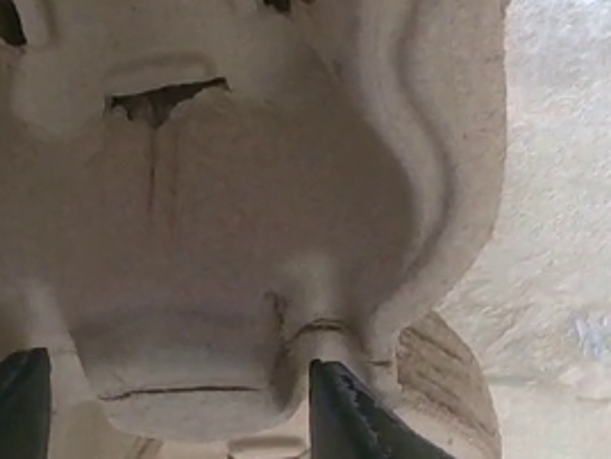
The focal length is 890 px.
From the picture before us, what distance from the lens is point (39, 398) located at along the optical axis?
0.424 ft

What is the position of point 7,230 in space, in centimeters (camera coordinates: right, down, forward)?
(-5.1, 0.0, 14.8)

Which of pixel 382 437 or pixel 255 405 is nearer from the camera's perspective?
pixel 382 437

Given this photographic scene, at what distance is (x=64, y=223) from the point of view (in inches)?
5.89

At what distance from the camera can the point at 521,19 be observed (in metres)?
0.176

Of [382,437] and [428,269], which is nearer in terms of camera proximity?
[382,437]

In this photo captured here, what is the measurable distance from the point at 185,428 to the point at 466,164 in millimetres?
69

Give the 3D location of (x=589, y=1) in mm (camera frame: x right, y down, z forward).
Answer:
(54, -44, 173)

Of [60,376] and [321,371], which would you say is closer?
[321,371]

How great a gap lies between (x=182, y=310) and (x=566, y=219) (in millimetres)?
105

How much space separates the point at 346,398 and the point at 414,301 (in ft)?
0.074

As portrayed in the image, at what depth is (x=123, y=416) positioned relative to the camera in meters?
0.150

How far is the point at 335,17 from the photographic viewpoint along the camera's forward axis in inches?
4.47

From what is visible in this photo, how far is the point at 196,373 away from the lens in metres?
0.141

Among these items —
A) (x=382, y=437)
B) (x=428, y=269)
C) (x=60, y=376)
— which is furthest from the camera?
(x=60, y=376)

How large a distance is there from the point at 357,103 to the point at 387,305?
3.3 cm

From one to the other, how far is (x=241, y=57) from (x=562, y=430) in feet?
0.518

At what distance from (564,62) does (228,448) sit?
0.122 m

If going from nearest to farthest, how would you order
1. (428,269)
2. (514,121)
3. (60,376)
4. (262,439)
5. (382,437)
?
(382,437) → (428,269) → (60,376) → (514,121) → (262,439)

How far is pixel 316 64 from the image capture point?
0.500ft

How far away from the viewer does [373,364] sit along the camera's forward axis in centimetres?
14.5

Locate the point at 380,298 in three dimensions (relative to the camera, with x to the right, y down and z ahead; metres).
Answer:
(0.011, 0.010, 0.134)

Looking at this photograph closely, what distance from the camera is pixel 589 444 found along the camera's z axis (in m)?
0.259
